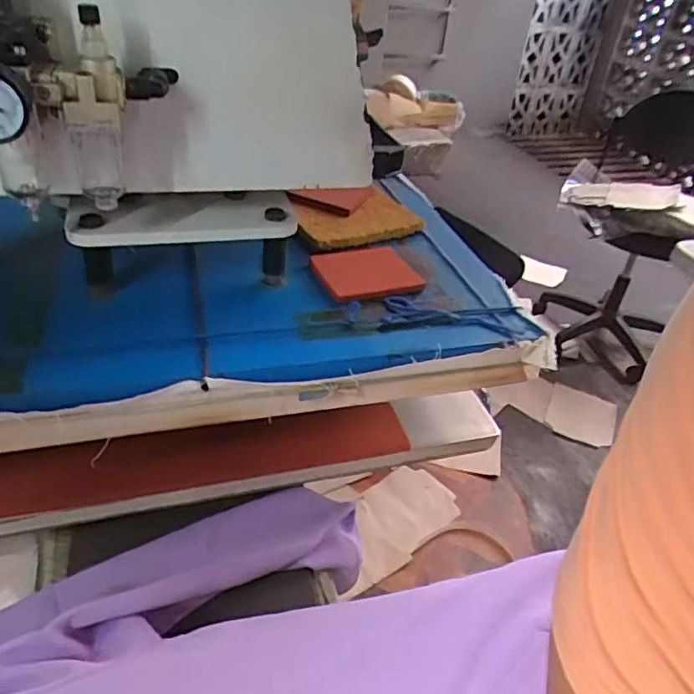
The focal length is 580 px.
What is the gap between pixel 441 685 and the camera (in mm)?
386

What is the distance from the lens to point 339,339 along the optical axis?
1.599 feet

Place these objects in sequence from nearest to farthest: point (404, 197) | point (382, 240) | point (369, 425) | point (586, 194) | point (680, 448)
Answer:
point (680, 448) → point (369, 425) → point (382, 240) → point (404, 197) → point (586, 194)

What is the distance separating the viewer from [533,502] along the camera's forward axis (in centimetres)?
176.1

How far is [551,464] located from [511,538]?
311 mm

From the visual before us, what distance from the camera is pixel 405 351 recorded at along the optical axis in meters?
0.484

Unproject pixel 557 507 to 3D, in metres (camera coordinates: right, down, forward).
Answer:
(0.626, 0.479, 1.735)

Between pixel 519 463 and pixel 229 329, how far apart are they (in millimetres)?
1587

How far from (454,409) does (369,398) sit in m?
0.164

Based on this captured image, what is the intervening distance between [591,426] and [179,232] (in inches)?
74.92

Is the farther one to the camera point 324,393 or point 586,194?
point 586,194

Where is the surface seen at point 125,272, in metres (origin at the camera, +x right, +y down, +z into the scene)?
(-0.191, -0.064, 0.501)

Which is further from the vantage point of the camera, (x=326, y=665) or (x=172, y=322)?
(x=172, y=322)

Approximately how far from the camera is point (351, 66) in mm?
449

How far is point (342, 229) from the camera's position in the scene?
629 millimetres

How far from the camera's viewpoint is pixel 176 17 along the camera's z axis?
428 millimetres

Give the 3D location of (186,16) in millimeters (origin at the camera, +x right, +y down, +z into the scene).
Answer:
(-118, -243, 428)

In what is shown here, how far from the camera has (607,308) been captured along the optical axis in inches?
96.90

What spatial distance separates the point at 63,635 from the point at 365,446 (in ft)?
0.943

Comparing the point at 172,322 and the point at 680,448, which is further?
the point at 172,322

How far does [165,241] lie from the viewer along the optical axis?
477 millimetres

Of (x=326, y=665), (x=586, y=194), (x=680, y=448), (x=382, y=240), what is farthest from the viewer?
(x=586, y=194)

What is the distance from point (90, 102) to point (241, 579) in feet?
1.237
